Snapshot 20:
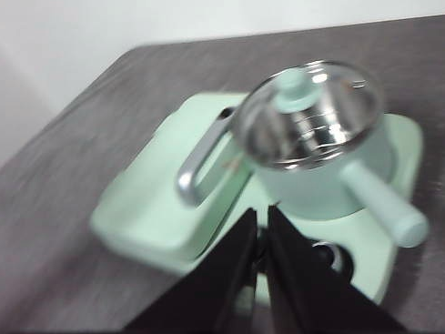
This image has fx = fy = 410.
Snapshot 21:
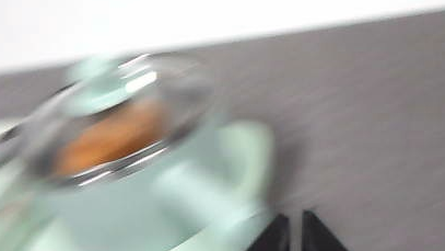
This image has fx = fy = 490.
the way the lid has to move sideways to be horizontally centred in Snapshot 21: right.
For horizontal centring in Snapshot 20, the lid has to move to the left.
